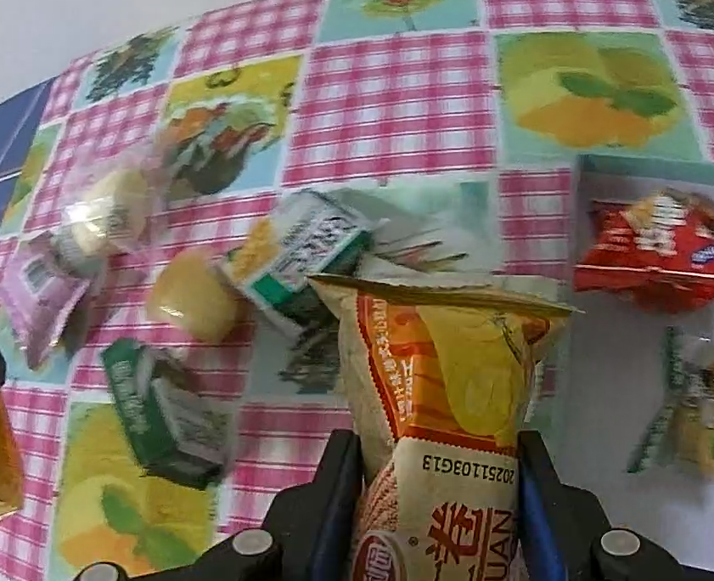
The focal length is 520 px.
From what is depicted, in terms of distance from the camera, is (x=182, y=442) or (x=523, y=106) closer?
(x=182, y=442)

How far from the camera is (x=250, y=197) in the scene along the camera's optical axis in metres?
0.305

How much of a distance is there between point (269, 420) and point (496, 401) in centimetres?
15.8

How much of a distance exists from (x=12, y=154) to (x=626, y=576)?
59.8 centimetres

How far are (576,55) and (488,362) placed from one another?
26.9cm

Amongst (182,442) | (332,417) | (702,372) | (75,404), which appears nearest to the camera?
(702,372)

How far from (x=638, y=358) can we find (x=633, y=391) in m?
0.015

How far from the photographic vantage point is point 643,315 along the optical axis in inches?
8.03

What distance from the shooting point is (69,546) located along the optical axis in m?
0.232

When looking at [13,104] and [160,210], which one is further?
[13,104]

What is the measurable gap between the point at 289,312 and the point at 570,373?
0.126m

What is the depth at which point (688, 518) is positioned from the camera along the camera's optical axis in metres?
0.161

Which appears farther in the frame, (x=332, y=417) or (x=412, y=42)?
(x=412, y=42)

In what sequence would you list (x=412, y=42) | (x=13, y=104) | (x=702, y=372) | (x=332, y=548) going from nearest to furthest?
(x=332, y=548)
(x=702, y=372)
(x=412, y=42)
(x=13, y=104)

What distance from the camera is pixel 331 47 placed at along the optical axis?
0.345 meters

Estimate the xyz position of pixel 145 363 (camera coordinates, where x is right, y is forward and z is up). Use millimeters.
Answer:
(-96, 220, -32)

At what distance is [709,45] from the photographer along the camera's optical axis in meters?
0.265

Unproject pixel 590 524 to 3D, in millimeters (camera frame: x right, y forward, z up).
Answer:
(39, 77, -40)

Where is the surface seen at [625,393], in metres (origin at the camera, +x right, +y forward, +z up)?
(0.110, 0.192, -0.043)

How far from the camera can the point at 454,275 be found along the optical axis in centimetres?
23.9

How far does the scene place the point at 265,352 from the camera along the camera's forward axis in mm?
255

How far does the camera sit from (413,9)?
1.119 ft

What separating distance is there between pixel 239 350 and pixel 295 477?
7.2 cm
